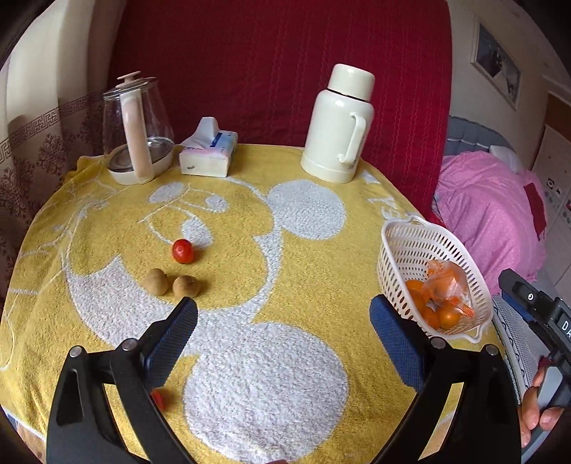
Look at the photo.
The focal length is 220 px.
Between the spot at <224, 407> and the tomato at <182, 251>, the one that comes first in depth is the spot at <224, 407>.
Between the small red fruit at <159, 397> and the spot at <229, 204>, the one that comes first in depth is the small red fruit at <159, 397>.
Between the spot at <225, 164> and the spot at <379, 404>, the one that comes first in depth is the spot at <379, 404>.
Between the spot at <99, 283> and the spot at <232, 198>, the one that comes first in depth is the spot at <99, 283>.
